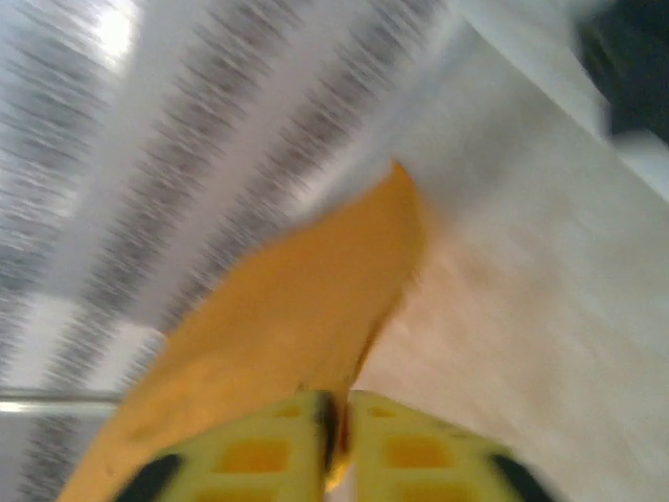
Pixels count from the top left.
Tell me the distance from the viewpoint to the surface at (32,297).
(A) 34.5 cm
(B) 61.8 cm
(B) 61.8 cm

Find which of the surface at (427,246) and the surface at (629,302) lies farther from the camera.
(A) the surface at (629,302)
(B) the surface at (427,246)
(B) the surface at (427,246)

In this image, is the surface at (67,111) over 20 cm away from the camera?
(A) Yes
(B) No
(A) Yes

What distance separates the surface at (382,152) from the camera?
(A) 33.4 cm
(B) 79.5 cm
(C) 21.6 cm
(D) 51.5 cm
(D) 51.5 cm

what is distance of the surface at (120,204) to the camera
(A) 105.3 cm
(B) 412.3 cm
(C) 53.3 cm
(D) 208.4 cm
(C) 53.3 cm

